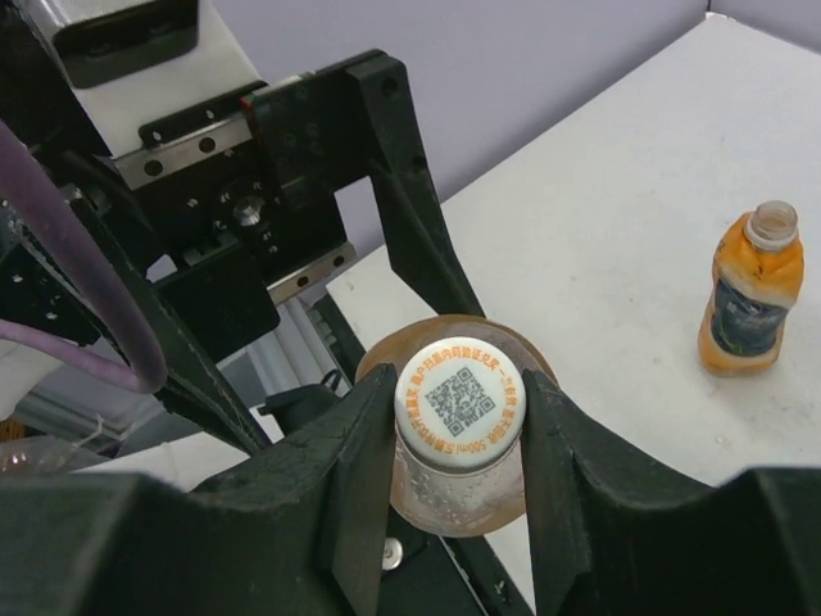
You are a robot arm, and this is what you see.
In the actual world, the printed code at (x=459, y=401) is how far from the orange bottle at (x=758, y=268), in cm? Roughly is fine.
33 centimeters.
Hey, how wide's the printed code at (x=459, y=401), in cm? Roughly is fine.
1 centimeter.
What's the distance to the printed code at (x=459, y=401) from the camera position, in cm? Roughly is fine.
12 centimeters.
